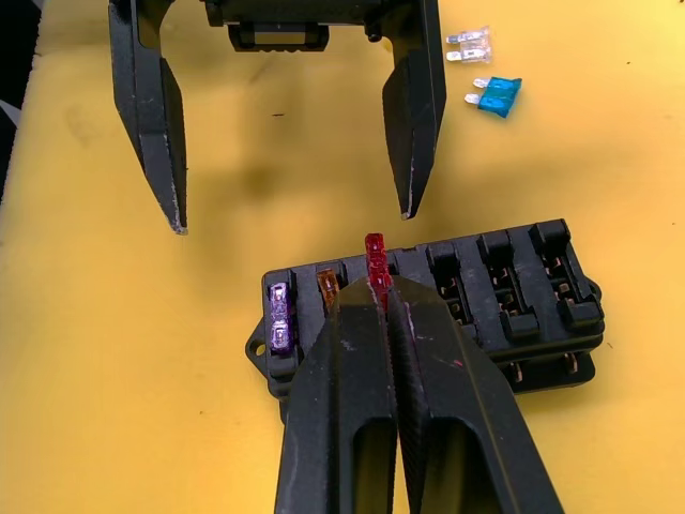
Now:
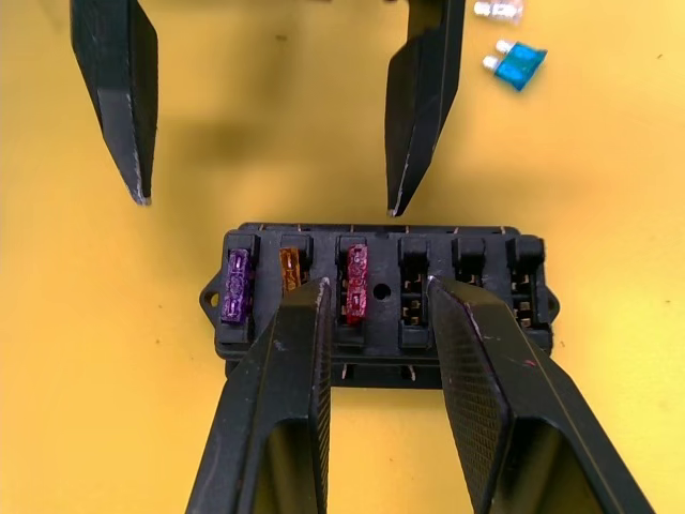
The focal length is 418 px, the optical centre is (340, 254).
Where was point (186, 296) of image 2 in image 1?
[231, 349]
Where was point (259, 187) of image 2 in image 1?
[285, 238]
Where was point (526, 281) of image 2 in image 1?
[558, 263]
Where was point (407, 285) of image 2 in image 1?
[443, 291]
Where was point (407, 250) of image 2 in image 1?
[436, 254]
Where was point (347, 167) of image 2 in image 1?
[363, 206]
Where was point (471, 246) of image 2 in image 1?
[496, 238]
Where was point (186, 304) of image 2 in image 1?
[232, 357]
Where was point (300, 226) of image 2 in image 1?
[330, 264]
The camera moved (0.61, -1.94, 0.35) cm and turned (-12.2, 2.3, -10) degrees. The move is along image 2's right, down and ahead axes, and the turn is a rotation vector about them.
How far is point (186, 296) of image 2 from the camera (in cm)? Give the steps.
In image 1: (231, 349)
Lens distortion: small
Corrected for the turn = (231, 349) rotated by (12.2, -2.3, 10) degrees = (208, 238)
Shift in y = 238 - 296 = -58 px
Pixels from centre = 238 - 254 = -16 px
Depth = (focal length · move down - pixels from centre · move ahead) / shift = (418 · (-1.94) - (-16) · 0.35) / (-58) = (-810.92 - (-5.6)) / (-58) = -805.32 / (-58) = 13.9 cm
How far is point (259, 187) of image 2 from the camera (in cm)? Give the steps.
In image 1: (285, 238)
Lens distortion: small
Corrected for the turn = (285, 238) rotated by (12.2, -2.3, 10) degrees = (277, 135)
Shift in y = 135 - 187 = -52 px
Pixels from centre = 135 - 254 = -119 px
Depth = (focal length · move down - pixels from centre · move ahead) / shift = (418 · (-1.94) - (-119) · 0.35) / (-52) = (-810.92 - (-41.65)) / (-52) = -769.27 / (-52) = 14.8 cm
